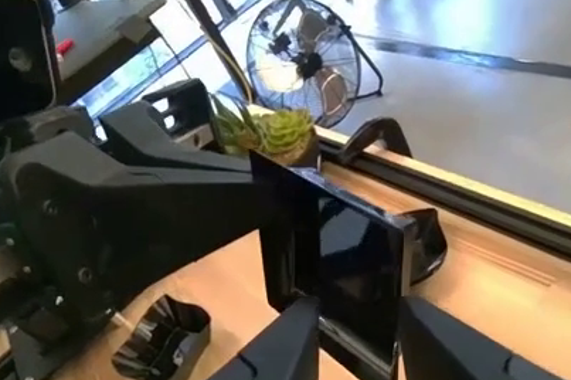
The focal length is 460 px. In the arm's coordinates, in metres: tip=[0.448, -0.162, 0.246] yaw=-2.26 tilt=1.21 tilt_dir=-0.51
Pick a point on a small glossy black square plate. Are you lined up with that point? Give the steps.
Small glossy black square plate: pixel (347, 268)
Spot straight below the gripper: (380, 333)
Error right in the image ≈ -0.004 m
Error up in the image ≈ 0.015 m
Image right, in the arm's axes = (cos(yaw), sin(yaw)) = (cos(-2.26), sin(-2.26)) = (-0.636, -0.772)
Image up, in the arm's axes = (-sin(yaw), cos(yaw)) = (0.772, -0.636)
Move = error right × image right + error up × image up = -0.004 × (-0.636, -0.772) + 0.015 × (0.772, -0.636) = (0.014, -0.006) m
Goal = tip + move = (0.448, -0.162) + (0.014, -0.006) = (0.462, -0.168) m
Length of the move = √(0.014² + (-0.006)²) = 0.015 m
Lined up (within 0.02 m)? 0.015 < 0.02, so yes
